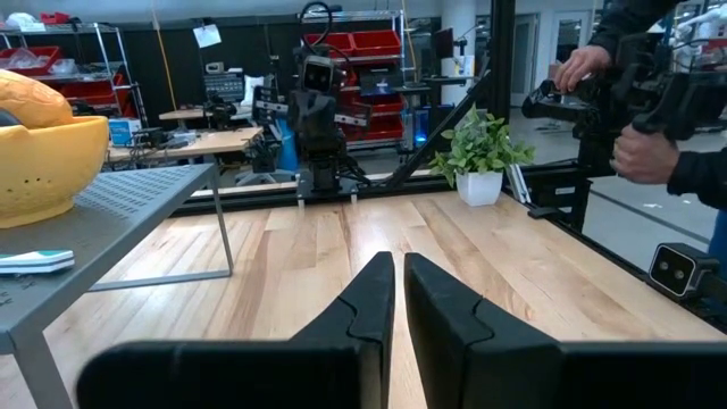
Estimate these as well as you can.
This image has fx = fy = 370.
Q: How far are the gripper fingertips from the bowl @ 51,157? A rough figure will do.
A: The gap is 11 in.
